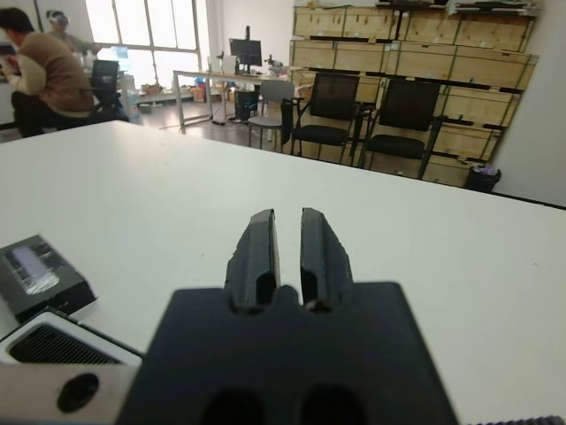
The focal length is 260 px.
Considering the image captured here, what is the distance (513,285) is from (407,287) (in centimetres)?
12.9

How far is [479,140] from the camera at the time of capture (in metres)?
2.417

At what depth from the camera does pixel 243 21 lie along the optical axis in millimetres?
4043

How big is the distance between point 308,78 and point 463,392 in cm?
342.0

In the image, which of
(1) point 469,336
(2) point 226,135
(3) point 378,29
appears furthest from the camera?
(2) point 226,135

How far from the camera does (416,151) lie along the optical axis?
2.211 metres

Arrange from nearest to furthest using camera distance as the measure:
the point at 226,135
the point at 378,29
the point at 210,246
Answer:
the point at 210,246 → the point at 378,29 → the point at 226,135

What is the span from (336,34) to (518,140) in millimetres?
2045

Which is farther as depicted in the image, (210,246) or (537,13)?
(537,13)

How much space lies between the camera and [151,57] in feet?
13.601

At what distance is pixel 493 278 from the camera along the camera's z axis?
12.01 inches

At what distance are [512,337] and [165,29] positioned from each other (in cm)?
576.9

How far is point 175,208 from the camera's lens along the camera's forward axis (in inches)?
15.56

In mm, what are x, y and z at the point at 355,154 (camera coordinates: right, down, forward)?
(631, -732, 2646)

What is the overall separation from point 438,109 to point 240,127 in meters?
2.685

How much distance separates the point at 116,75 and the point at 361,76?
240.1cm

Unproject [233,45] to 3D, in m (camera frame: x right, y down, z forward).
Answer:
(-0.921, -2.811, 4.052)

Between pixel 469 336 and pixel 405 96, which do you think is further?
pixel 405 96

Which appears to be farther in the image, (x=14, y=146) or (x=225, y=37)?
(x=225, y=37)

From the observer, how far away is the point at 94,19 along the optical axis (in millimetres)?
3489

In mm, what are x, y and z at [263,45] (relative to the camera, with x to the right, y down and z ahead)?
(-441, -2805, 4047)

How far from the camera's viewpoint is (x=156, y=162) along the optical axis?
55.1cm

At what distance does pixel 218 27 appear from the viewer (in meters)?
4.298
